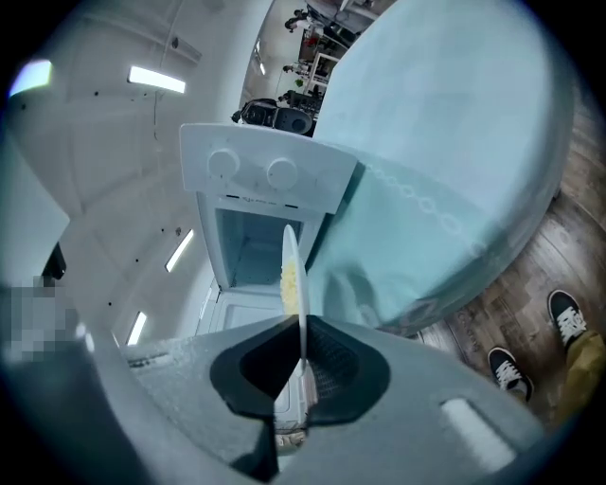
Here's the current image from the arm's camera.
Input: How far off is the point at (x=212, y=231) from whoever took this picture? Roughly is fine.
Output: 27 cm
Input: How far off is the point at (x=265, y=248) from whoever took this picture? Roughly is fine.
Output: 58 cm
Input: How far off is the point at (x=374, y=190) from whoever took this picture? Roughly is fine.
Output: 16 cm
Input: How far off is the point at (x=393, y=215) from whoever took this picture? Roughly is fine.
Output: 13 cm
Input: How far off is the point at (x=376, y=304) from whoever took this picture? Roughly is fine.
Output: 14 cm
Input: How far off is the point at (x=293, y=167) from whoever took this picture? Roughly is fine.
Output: 16 cm
